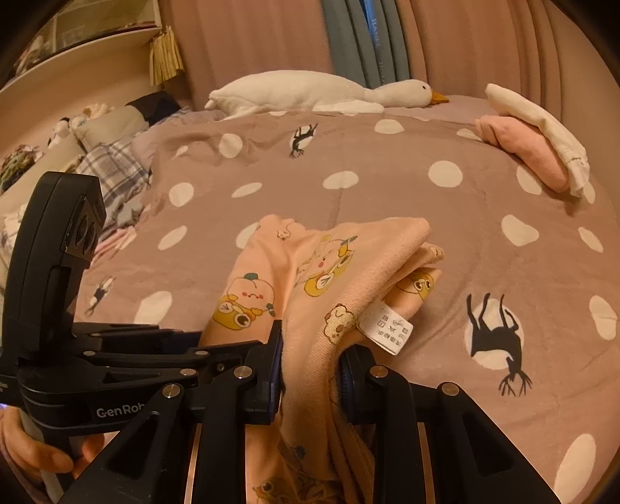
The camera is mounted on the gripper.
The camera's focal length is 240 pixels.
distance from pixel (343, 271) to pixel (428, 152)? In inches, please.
16.2

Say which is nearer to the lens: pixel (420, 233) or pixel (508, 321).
pixel (420, 233)

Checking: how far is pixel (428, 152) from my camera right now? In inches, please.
15.1

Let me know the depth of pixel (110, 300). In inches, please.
11.8

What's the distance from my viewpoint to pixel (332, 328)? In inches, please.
3.5

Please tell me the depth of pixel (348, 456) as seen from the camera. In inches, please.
3.1

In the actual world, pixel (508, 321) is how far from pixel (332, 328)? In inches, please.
7.6

